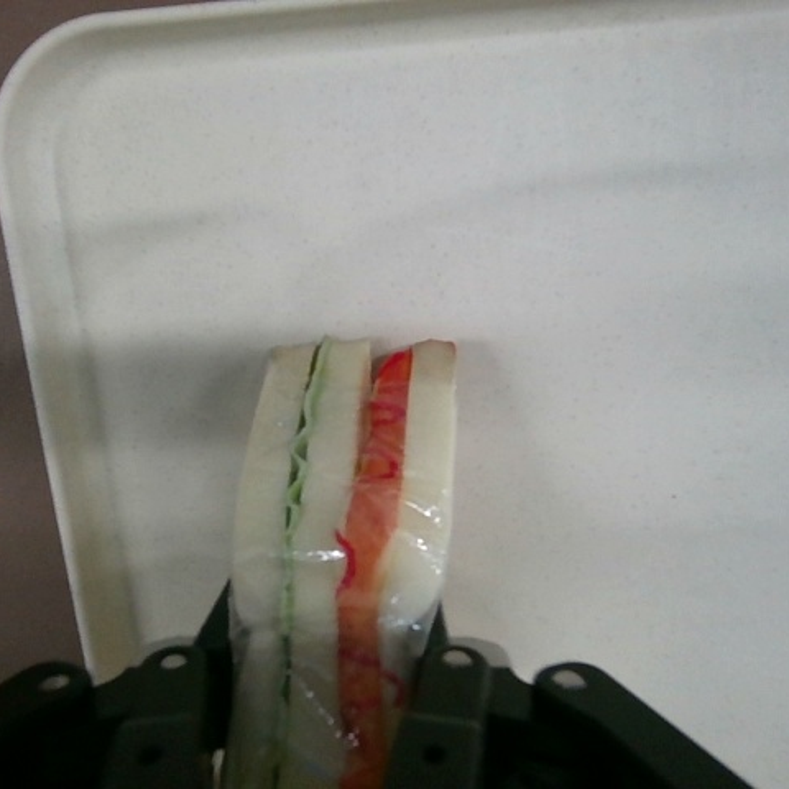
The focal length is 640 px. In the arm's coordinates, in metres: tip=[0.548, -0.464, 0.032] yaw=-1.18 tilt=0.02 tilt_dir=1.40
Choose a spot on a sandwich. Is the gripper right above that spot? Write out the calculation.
Sandwich: pixel (342, 543)
Going straight down, the gripper lands at: (335, 607)
Error right in the image ≈ 0.005 m
Error up in the image ≈ 0.029 m
Image right, in the arm's axes = (cos(yaw), sin(yaw)) = (cos(-1.18), sin(-1.18)) = (0.381, -0.925)
Image up, in the arm's axes = (-sin(yaw), cos(yaw)) = (0.925, 0.381)
Move = error right · image right + error up · image up = 0.005 · (0.381, -0.925) + 0.029 · (0.925, 0.381) = (0.029, 0.006) m
Goal = tip + move = (0.548, -0.464) + (0.029, 0.006) = (0.577, -0.458) m
Length of the move = √(0.029² + 0.006²) = 0.030 m
Lined up (within 0.02 m)? 0.030 ≥ 0.02, so no
